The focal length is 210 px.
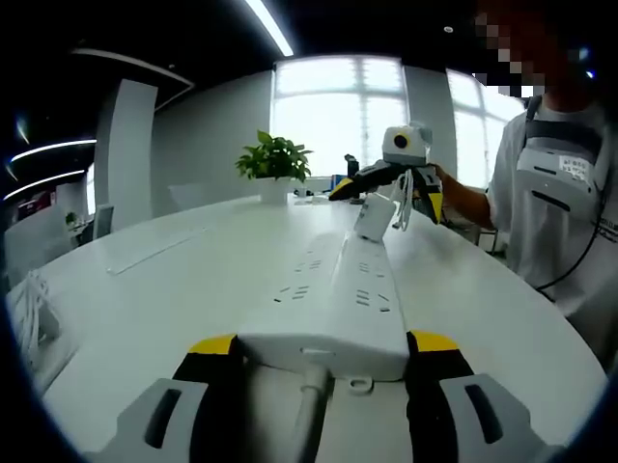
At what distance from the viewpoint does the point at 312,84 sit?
2135mm

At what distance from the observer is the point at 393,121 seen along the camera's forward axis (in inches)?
84.08

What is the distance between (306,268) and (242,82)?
10.461 ft

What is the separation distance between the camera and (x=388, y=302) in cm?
11.8

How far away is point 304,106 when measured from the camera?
2.257 metres

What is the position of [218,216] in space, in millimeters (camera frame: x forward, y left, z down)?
(654, 349, -91)

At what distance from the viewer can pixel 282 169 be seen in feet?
2.896

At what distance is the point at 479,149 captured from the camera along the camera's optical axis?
1911 mm

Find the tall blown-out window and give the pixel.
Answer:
(336, 116)

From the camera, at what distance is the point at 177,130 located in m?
2.342

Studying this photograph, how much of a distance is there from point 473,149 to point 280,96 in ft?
8.894

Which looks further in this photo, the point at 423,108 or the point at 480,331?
the point at 423,108

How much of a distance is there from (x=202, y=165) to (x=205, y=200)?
148.6cm

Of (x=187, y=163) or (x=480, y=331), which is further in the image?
(x=187, y=163)

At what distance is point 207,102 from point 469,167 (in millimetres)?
3832

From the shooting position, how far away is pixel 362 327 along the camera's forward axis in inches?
3.59

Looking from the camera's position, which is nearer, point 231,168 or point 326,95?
point 326,95

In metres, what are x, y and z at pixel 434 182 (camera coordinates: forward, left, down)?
(0.247, -0.163, -0.084)
